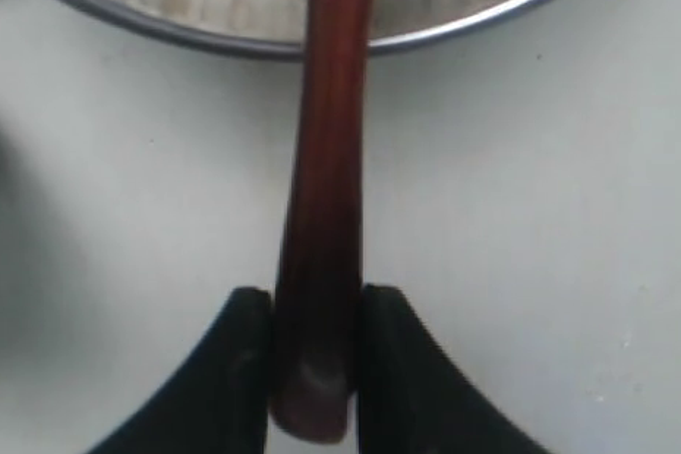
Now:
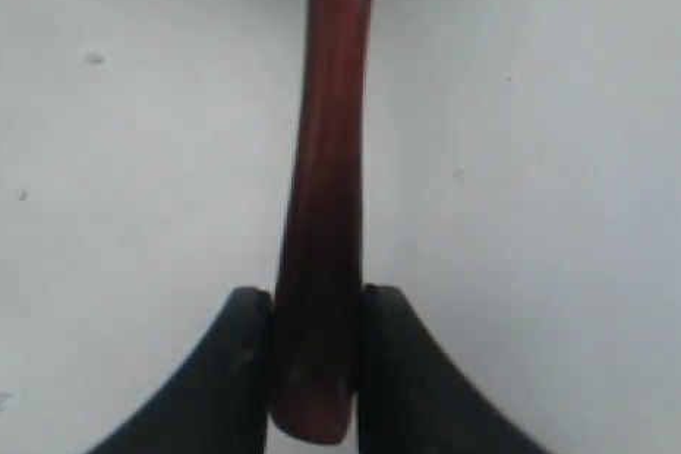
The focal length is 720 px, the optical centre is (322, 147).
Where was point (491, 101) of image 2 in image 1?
out of view
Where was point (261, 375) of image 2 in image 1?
on the gripper
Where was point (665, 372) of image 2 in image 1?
out of view
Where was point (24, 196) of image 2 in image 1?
out of view
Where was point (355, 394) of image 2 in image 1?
on the gripper
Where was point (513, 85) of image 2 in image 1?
out of view
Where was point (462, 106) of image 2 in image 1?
out of view
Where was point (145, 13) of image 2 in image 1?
out of view
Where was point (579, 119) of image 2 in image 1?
out of view
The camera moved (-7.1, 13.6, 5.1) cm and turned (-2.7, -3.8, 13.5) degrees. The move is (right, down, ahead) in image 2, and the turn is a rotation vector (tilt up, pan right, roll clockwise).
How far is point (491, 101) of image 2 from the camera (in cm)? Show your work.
Same point in image 1: out of view, so can't triangulate
Depth ≈ 23.1 cm
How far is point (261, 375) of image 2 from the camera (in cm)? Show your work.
Same point in image 1: it moves with the camera, so can't triangulate
Depth ≈ 9.5 cm
